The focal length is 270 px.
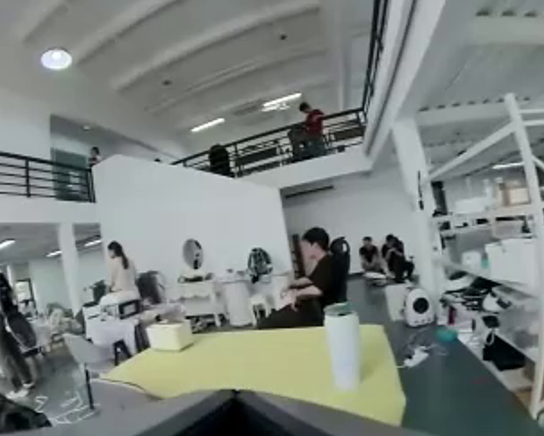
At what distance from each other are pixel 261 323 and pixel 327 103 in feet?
28.463

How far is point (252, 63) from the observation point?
7083 mm

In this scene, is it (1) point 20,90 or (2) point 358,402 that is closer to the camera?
(2) point 358,402

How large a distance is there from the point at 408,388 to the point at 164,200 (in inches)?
187.14

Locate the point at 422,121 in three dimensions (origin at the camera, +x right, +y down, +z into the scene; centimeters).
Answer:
(207.2, -136.1, 352.0)

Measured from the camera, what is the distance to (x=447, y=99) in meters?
3.261

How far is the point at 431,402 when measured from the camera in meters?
1.410

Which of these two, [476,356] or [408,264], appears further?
[408,264]

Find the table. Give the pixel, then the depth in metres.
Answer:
[263, 359], 0.969 metres

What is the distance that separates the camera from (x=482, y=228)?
196.9cm

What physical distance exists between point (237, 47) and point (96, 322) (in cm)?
697.4

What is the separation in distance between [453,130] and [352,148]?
6.452ft

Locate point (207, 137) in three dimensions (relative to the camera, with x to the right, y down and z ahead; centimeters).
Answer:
(-235.3, -305.2, 988.5)

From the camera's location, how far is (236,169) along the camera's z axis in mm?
6770

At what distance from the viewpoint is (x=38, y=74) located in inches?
174.43

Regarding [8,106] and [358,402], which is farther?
[8,106]

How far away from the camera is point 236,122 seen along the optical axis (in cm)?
966.6

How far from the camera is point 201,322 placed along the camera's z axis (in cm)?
441.3
